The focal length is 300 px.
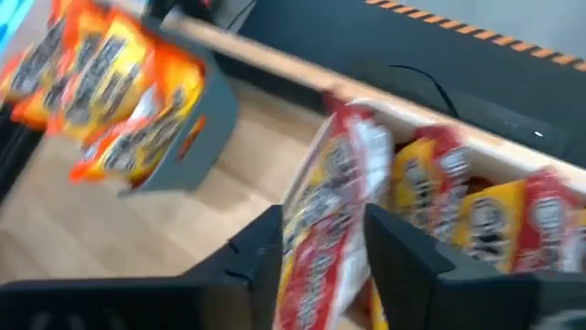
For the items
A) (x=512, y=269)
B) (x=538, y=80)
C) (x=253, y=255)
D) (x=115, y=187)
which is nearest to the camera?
(x=253, y=255)

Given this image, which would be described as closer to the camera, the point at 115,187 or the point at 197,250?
the point at 197,250

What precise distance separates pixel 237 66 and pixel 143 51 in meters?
0.090

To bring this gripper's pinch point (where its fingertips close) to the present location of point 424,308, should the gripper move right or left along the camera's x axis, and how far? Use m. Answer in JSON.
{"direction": "right", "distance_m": 0.017}

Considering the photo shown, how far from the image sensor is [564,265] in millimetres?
130

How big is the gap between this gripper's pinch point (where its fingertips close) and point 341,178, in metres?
0.056

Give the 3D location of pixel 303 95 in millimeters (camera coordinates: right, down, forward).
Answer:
(5, -68, 290)

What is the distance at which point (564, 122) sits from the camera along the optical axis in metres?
0.232

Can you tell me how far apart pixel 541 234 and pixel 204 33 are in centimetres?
35.0

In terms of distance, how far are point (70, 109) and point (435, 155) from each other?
0.293m

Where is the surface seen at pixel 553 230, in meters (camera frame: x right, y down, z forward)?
(0.117, 0.030, 0.135)

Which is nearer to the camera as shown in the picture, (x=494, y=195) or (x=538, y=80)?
(x=494, y=195)

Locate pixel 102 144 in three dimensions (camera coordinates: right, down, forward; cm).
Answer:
(-15.2, -1.6, 22.7)

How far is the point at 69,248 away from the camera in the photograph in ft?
1.157

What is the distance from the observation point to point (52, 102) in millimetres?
260

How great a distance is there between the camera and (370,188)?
0.160 metres

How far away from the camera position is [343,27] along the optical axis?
1.018 ft

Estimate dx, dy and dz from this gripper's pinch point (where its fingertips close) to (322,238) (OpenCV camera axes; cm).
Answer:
(0.3, 2.3, 5.9)

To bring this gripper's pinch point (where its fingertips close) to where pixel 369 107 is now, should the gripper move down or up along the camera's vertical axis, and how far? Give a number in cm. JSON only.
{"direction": "up", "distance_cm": 5.5}

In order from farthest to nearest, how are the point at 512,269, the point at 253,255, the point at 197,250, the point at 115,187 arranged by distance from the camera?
the point at 115,187, the point at 197,250, the point at 512,269, the point at 253,255

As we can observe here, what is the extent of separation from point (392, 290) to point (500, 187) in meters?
0.098

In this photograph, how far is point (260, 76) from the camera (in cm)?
30.3

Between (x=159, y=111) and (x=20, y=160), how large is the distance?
321 millimetres

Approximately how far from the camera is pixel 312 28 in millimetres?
320

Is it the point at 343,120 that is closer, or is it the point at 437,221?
the point at 437,221

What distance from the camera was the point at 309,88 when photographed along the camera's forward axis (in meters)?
0.287

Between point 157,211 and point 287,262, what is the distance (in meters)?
0.213
